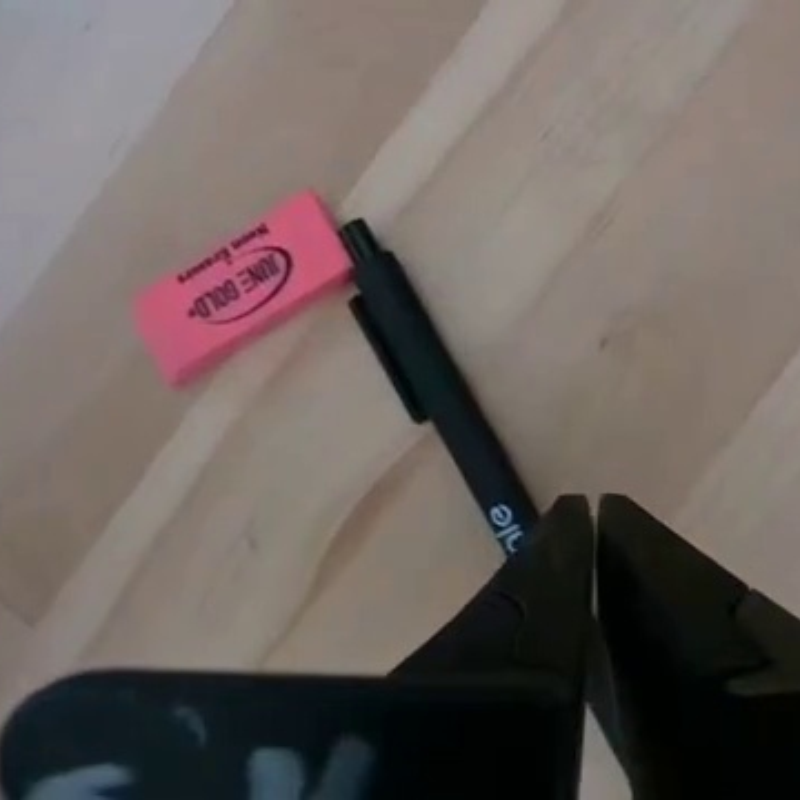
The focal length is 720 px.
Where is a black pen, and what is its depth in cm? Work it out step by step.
Location: (390, 310)
Opposite edges: (403, 403), (461, 371)
Size in the image = √((461 - 403)² + (403 - 371)²) = 66 px
True size ≈ 1.4 cm
Depth = focal length × true size / size in the image = 720 × 1.4 / 66 = 15.3 cm
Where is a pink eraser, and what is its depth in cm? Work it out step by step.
Location: (216, 303)
Opposite edges: (148, 347), (334, 229)
Size in the image = √((334 - 148)² + (347 - 229)²) = 220 px
True size ≈ 4.8 cm
Depth = focal length × true size / size in the image = 720 × 4.8 / 220 = 15.7 cm
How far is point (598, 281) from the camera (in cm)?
14.7
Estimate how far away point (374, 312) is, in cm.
14.8
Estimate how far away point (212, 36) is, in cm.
15.8
